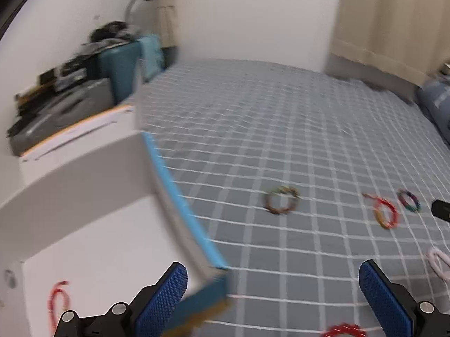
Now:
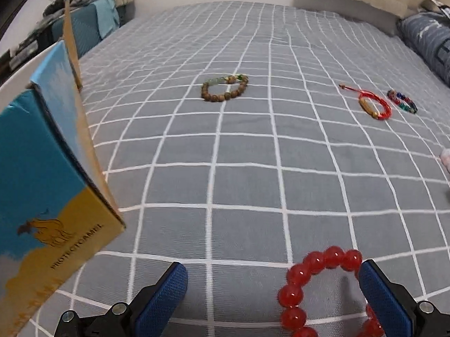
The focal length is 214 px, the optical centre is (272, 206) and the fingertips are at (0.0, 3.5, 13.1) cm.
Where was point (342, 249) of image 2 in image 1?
[351, 324]
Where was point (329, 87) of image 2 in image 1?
[354, 196]
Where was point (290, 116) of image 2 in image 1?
[327, 235]
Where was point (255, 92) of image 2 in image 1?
[302, 206]
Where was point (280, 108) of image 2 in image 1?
[320, 225]
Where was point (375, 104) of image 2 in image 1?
[386, 212]
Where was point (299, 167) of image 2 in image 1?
[331, 276]
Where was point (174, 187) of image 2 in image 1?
[260, 286]
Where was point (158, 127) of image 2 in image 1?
[239, 234]
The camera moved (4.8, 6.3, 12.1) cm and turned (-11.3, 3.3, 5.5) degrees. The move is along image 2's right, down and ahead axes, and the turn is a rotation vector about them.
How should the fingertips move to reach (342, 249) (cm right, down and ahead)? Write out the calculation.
Same point in image 1: (351, 324)
Lens distortion: too large to triangulate
Depth ≈ 13.6 cm
Right of the camera ≈ 4.7 cm
Down from the camera ≈ 2.8 cm
Offset = (right, down, depth) - fingertips = (4.7, 2.8, 13.6) - (0.0, 3.5, 13.1) = (4.7, -0.7, 0.5) cm
Would the fingertips close on that exact spot? maybe
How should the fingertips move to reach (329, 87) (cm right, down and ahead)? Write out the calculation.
Same point in image 1: (354, 196)
Lens distortion: too large to triangulate
Depth ≈ 27.0 cm
Right of the camera ≈ 8.3 cm
Down from the camera ≈ -17.5 cm
Offset = (right, down, depth) - fingertips = (8.3, -17.5, 27.0) - (0.0, 3.5, 13.1) = (8.3, -21.0, 13.9) cm
Would the fingertips close on that exact spot? no
